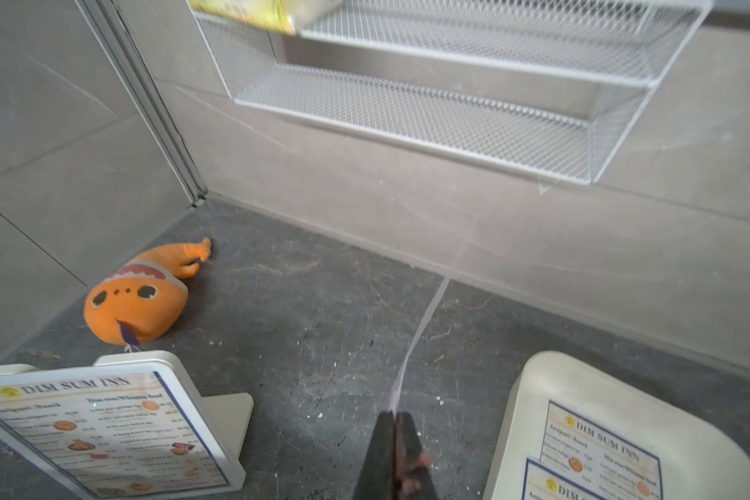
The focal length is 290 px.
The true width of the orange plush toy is 11.4 centimetres.
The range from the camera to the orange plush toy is 40.5 centimetres.
